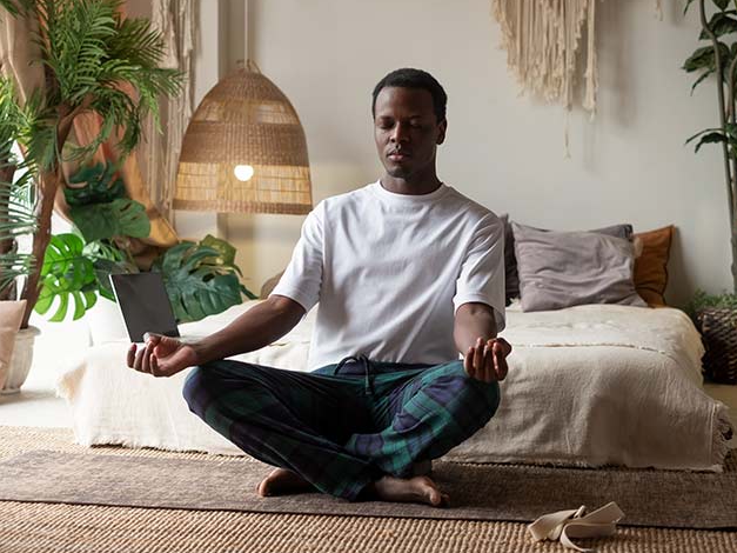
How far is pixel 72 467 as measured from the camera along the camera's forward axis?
315 centimetres

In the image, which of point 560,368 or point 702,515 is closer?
point 702,515

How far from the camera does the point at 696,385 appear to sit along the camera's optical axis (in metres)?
3.26

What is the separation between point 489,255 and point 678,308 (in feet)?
8.76

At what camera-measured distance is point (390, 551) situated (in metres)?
2.35

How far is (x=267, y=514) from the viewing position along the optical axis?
2.64 metres

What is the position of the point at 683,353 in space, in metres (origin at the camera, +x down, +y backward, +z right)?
(0.22, -3.51, 0.90)

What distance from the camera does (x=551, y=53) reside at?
5.28 metres

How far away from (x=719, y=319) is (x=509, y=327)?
1290 millimetres

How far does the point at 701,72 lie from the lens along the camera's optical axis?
5205mm

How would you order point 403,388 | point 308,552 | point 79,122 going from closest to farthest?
point 308,552 < point 403,388 < point 79,122

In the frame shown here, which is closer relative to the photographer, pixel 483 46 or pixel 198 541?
pixel 198 541

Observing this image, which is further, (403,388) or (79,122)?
(79,122)

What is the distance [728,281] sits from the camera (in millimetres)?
5215

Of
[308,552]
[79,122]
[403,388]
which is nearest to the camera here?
[308,552]

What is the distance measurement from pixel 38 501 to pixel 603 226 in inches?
125

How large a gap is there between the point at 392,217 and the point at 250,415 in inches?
23.7

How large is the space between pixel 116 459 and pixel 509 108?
274cm

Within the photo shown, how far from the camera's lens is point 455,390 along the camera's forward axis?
2.62 m

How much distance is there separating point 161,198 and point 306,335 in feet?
6.85

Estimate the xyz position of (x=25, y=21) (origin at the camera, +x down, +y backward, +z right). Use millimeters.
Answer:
(-942, -4574, -1270)

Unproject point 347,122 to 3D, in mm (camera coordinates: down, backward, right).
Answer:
(-686, -5517, -95)

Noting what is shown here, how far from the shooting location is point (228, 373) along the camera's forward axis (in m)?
2.68
